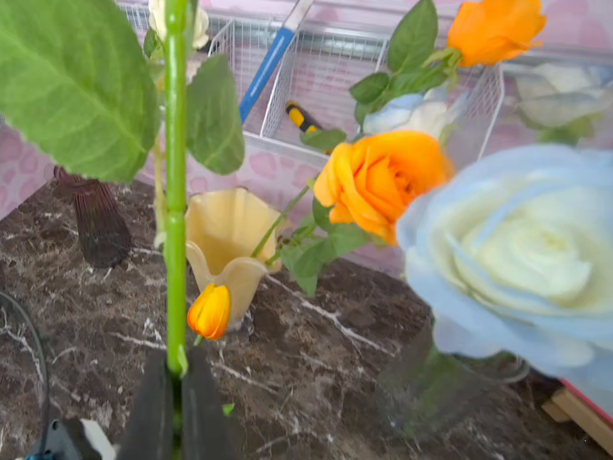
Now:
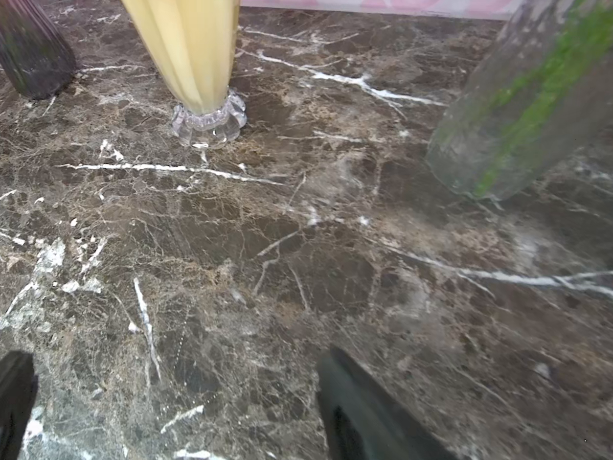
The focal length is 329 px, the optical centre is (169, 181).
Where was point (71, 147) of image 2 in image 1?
[122, 318]
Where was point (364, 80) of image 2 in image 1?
[336, 316]
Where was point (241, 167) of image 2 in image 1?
[248, 369]
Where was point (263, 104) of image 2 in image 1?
[266, 318]
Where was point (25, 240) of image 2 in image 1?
[81, 397]
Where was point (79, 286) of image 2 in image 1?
hidden
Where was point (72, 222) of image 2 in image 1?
[119, 389]
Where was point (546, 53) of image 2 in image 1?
[424, 375]
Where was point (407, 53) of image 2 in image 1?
[366, 301]
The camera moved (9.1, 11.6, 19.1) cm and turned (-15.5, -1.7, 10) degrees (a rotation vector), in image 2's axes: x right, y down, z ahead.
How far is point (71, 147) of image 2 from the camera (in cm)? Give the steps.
Same point in image 1: (122, 318)
Lens distortion: small, but non-square pixels can throw off triangulation
Estimated depth ≈ 44.0 cm
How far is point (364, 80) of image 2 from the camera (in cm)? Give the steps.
Same point in image 1: (336, 316)
Lens distortion: small, but non-square pixels can throw off triangulation
Estimated depth ≈ 38.5 cm
